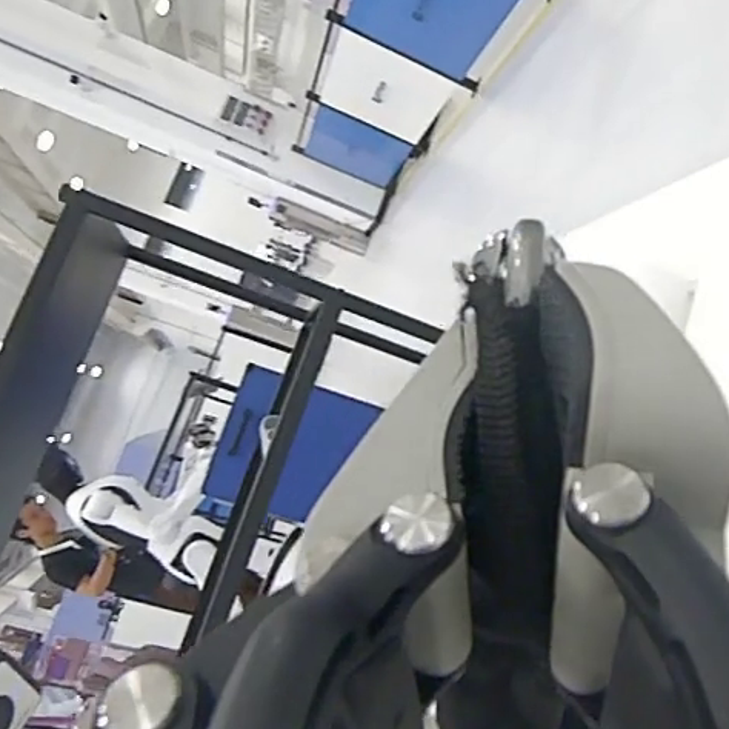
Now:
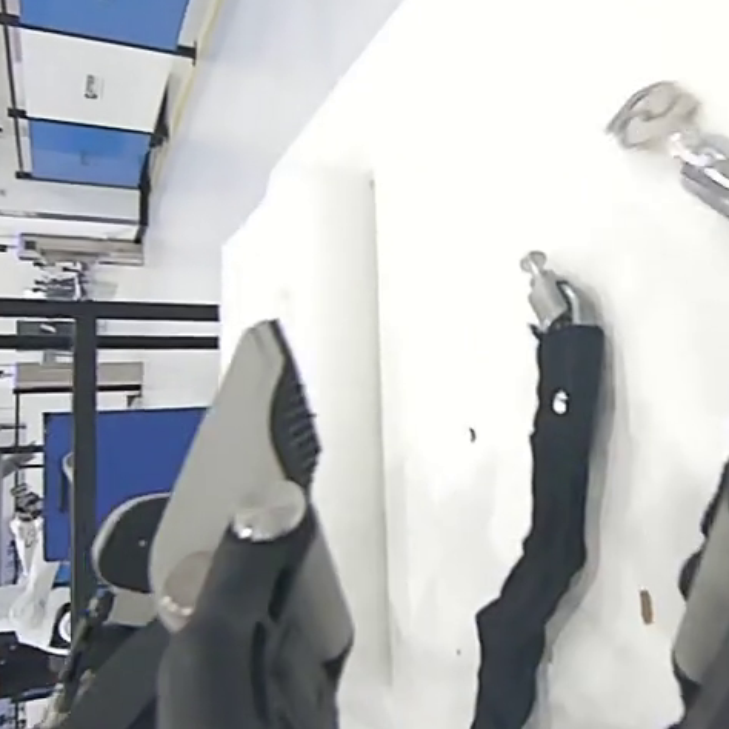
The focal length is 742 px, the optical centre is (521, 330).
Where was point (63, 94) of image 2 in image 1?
[355, 92]
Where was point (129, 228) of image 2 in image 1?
[365, 220]
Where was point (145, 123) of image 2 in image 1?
[411, 135]
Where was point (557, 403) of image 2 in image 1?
moved
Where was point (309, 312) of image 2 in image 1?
hidden
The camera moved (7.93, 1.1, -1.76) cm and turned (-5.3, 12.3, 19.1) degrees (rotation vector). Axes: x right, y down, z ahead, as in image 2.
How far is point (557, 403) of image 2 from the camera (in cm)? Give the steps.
Match in image 1: it moved, so can't triangulate
Depth ≈ 26.0 cm
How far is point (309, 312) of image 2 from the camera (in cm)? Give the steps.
Match in image 1: hidden, so can't triangulate
Depth ≈ 42.6 cm
